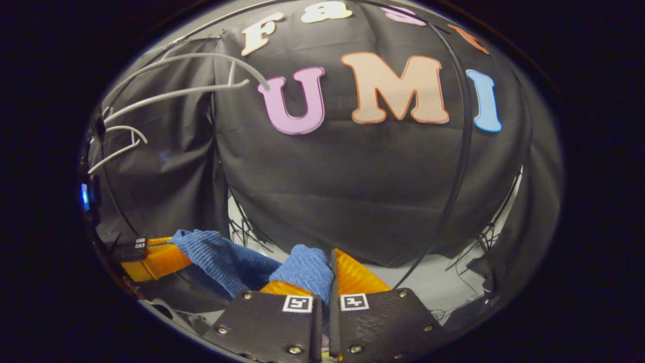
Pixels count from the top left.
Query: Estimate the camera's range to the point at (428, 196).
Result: approx. 560 millimetres
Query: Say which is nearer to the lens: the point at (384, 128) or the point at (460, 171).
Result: the point at (460, 171)
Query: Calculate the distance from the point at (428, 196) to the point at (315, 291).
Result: approx. 650 millimetres
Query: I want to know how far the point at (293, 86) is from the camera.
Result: approx. 505 millimetres
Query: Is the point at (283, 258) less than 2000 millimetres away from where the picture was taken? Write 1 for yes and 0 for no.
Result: 1
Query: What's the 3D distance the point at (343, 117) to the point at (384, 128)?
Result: approx. 148 millimetres
